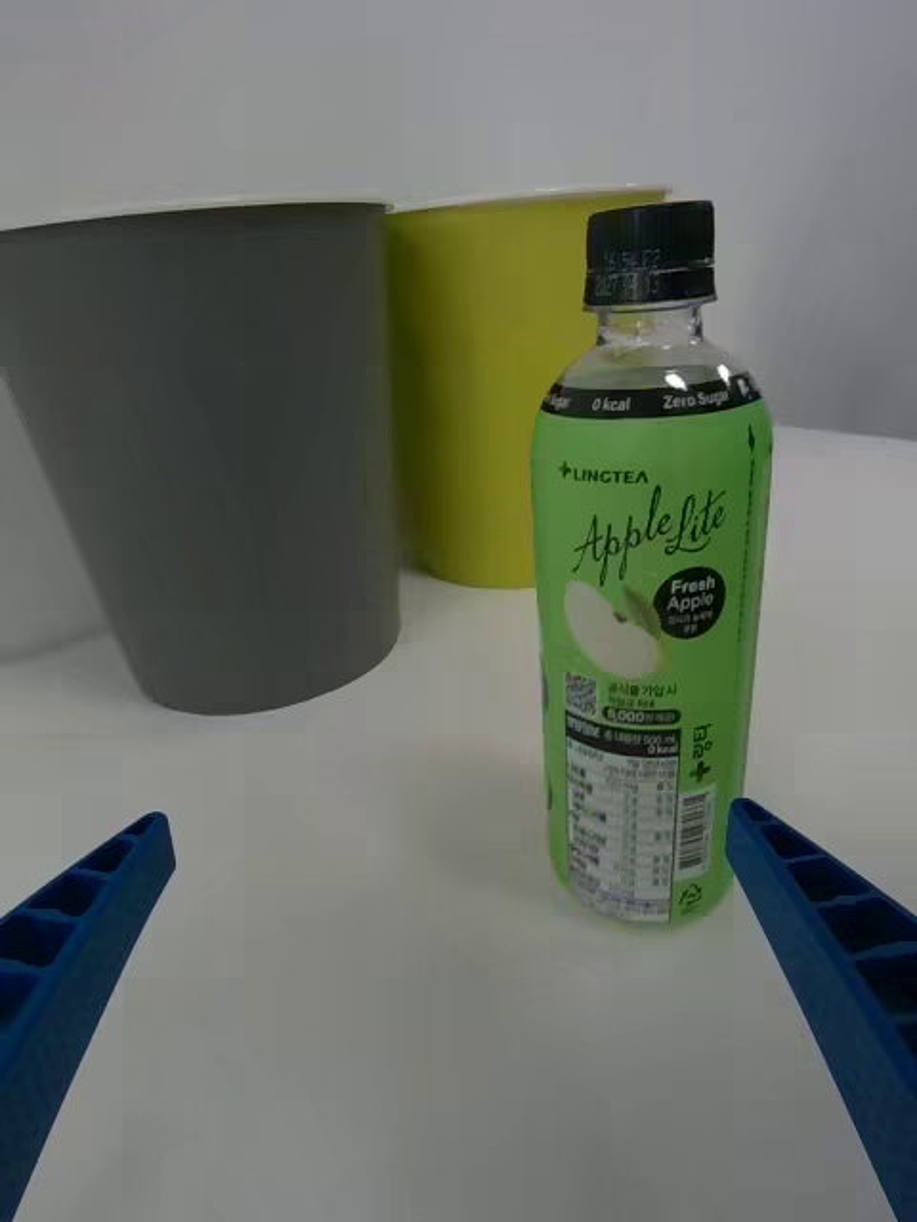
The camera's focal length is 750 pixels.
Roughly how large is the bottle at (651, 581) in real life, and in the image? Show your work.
True size ≈ 20.0 cm
Edges: (651, 205), (651, 925)
Size in pixels = 925 - 205 = 720 px
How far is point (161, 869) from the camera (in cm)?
14.3
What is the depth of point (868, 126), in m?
0.799
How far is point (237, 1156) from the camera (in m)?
0.183
